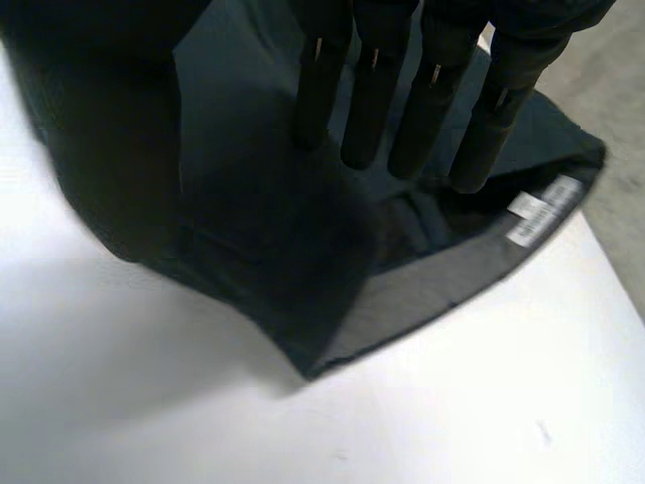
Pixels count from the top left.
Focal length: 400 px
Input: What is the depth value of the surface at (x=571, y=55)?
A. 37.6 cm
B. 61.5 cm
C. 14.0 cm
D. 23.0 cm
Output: B
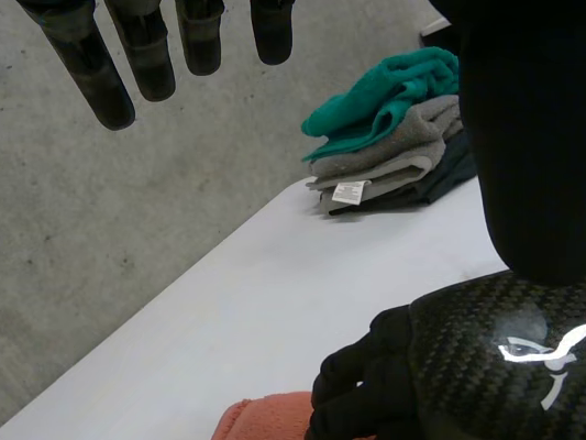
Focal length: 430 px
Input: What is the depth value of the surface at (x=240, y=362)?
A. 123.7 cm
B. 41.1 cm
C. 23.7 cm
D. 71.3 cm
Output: B
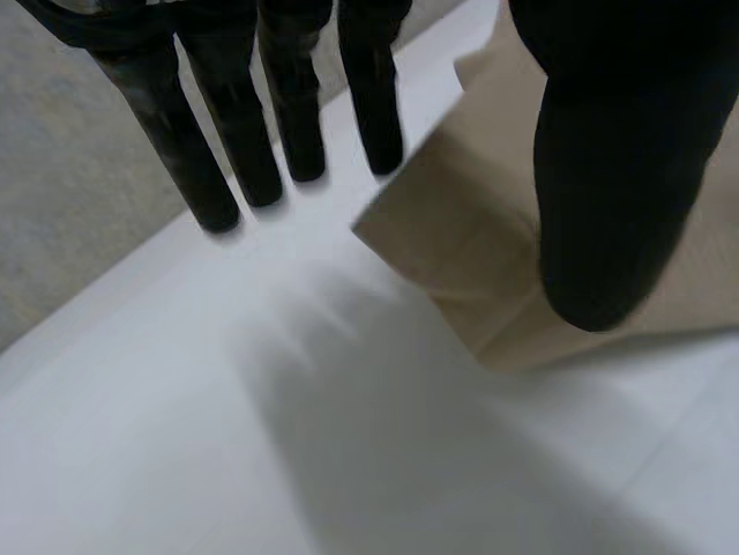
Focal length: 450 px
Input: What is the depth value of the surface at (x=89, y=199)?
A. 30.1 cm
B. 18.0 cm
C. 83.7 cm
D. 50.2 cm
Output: D
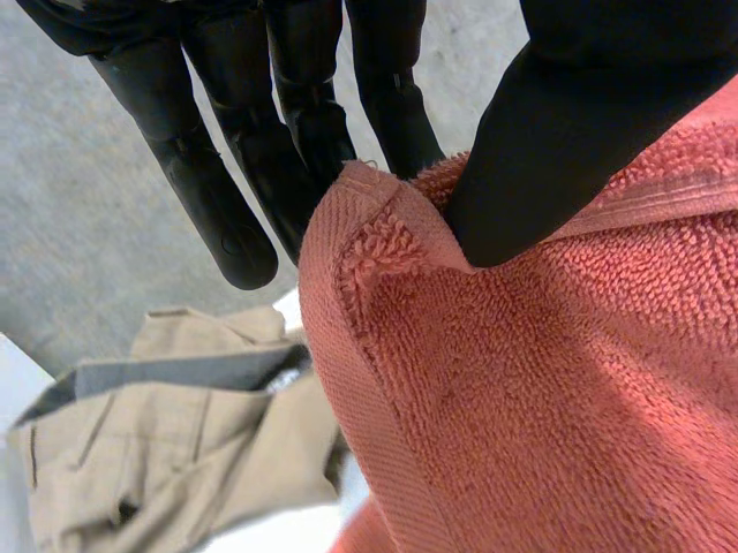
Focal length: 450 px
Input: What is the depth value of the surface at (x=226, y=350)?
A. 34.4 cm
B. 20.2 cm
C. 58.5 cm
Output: A
